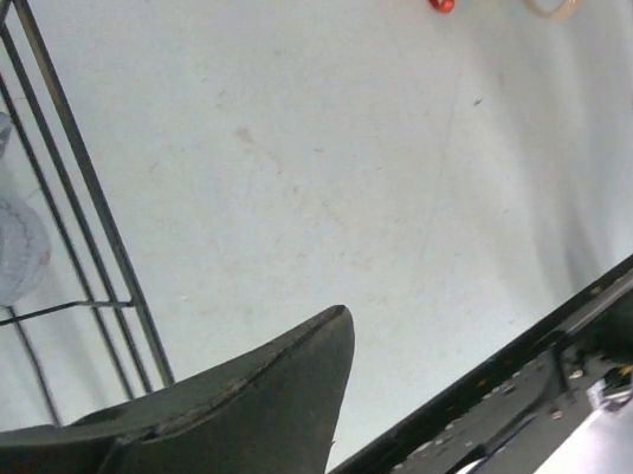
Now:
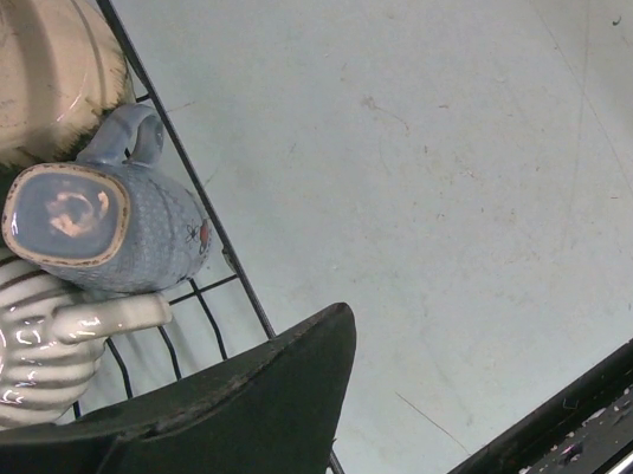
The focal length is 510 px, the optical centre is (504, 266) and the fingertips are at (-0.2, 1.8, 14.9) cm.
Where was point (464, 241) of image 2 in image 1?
[321, 282]
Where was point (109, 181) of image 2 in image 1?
out of view
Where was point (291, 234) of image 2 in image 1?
[139, 259]
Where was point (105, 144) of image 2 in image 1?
out of view
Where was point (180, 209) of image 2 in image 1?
[30, 236]
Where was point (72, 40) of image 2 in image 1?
out of view
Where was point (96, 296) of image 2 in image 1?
out of view
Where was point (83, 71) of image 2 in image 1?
out of view
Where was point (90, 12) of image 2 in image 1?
out of view
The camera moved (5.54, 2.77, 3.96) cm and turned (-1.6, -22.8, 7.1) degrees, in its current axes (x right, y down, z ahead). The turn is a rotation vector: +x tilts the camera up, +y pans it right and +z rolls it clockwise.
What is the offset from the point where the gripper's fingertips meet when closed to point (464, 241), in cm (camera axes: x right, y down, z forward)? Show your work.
Match in image 1: (321, 282)
Lens distortion: small
Corrected for the turn = (321, 282) rotated by (1.6, 22.8, -7.1) degrees = (533, 276)
Shift in x = 533 − 464 = 69 px
Pixels from centre = 533 − 504 = 29 px
Depth = (focal length × move right − pixels from centre × move ahead) ÷ shift = (510 × 5.54 − 29 × 3.96) ÷ 69 = (2825.4 − 114.84) ÷ 69 = 2710.56 ÷ 69 = 39.3 cm
Right of the camera = (x − centre x) × depth ÷ focal length = (464 − 504) × 39.3 ÷ 510 = -3.1 cm
Down from the camera = (y − centre y) × depth ÷ focal length = (241 − 266) × 39.3 ÷ 510 = -1.9 cm
From the fingertips = (right, down, depth) − fingertips = (-3.1, -1.9, 39.3) − (-0.2, 1.8, 14.9) = (-2.9, -3.7, 24.4) cm
Between the fingers? no
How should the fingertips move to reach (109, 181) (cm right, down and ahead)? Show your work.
Match in image 1: out of view, so can't triangulate
Depth by eye ≈ 21.5 cm
Right of the camera ≈ -16.9 cm
Down from the camera ≈ -3.7 cm
From the fingertips = (right, down, depth) − fingertips = (-16.9, -3.7, 21.5) − (-0.2, 1.8, 14.9) = (-16.7, -5.5, 6.6) cm
Between the fingers? no
